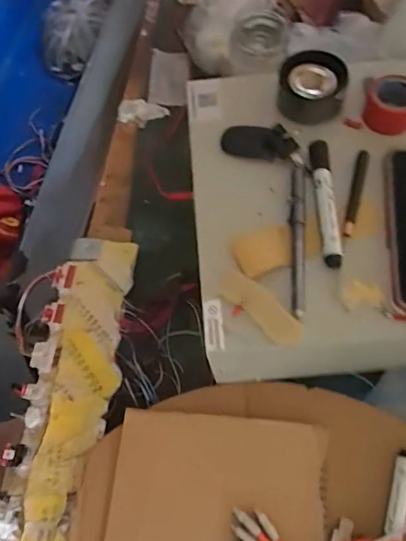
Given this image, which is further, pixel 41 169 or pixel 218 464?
pixel 41 169

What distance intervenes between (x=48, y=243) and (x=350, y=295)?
1.079 m

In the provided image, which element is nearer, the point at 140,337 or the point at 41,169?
the point at 140,337

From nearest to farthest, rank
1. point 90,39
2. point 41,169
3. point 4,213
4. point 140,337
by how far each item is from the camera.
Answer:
point 140,337 < point 4,213 < point 41,169 < point 90,39

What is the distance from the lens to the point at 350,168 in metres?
0.462

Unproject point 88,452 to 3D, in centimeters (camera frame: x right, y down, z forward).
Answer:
(-11.1, 17.7, 45.9)

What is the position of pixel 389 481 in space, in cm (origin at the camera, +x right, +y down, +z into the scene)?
(17.3, 19.5, 43.6)

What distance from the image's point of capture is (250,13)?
566 millimetres

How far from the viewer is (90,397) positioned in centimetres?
48.5

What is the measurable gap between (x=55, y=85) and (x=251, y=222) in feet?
5.197

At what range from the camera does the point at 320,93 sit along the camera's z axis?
46.6 cm

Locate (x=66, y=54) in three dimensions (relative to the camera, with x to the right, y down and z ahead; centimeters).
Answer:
(-48.6, -77.0, 166.3)

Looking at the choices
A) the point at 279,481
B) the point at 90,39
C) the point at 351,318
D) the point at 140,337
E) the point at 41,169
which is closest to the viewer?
the point at 351,318

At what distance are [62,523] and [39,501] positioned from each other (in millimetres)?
30

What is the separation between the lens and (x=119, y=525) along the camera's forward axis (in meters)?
0.427

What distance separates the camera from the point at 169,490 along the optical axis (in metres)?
0.440

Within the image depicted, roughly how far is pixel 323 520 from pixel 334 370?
140 mm

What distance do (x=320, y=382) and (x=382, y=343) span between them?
10.6cm

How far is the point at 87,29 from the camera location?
163.9 cm

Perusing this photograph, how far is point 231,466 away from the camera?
44.6cm

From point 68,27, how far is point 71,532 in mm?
1721

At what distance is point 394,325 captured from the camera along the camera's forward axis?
1.288 ft

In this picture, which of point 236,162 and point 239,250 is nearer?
point 239,250
